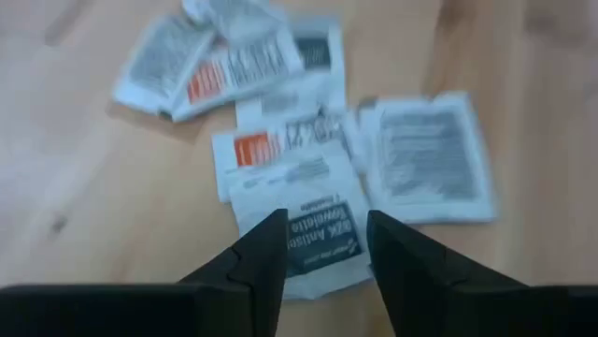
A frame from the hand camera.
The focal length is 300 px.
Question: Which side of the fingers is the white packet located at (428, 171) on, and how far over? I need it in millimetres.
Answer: 43 mm right

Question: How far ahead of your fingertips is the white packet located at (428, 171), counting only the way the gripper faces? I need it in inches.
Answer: 0.8 in

